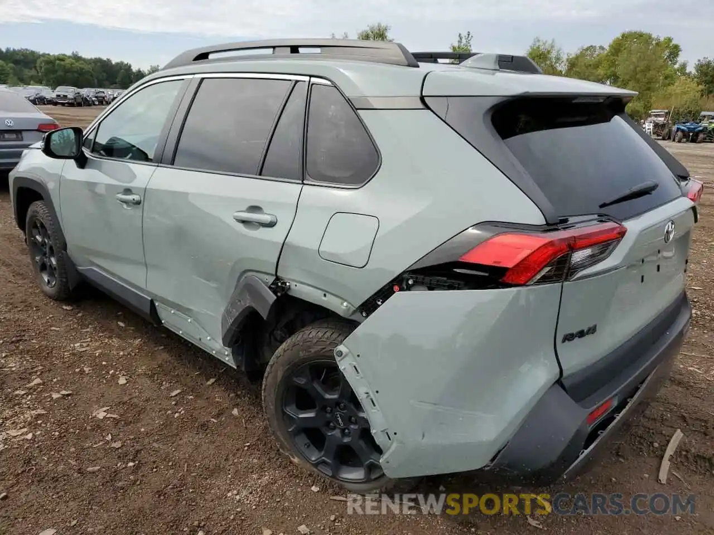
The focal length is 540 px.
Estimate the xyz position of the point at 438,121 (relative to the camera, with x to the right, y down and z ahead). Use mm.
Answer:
(295, -527, 1949)

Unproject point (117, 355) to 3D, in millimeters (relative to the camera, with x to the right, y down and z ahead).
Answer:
(-1604, 592, 3611)

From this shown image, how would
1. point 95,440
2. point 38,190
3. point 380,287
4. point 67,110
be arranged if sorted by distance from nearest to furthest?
point 380,287 < point 95,440 < point 38,190 < point 67,110

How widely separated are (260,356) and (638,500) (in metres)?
1.88

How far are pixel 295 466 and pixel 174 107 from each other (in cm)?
206

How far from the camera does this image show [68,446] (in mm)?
2703

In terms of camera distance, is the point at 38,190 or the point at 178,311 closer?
the point at 178,311

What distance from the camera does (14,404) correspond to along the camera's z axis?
304 centimetres

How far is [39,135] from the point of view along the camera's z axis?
8617 mm

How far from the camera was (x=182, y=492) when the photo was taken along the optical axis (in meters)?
2.42

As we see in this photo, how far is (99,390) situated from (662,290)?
3051 millimetres

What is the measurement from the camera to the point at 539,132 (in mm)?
1993

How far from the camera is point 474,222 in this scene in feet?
5.82

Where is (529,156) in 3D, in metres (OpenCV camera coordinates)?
(0.60, -0.39, 1.89)

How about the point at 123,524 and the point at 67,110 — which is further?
the point at 67,110

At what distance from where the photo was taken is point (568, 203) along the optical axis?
1869 mm

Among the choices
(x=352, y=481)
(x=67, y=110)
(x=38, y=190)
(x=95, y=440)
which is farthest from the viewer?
(x=67, y=110)

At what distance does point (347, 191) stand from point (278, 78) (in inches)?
30.7

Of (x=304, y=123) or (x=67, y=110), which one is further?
(x=67, y=110)

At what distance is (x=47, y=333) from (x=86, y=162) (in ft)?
4.21

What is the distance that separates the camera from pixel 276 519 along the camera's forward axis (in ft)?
7.48

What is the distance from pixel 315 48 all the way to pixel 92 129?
199 cm

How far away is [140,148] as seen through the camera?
326 cm
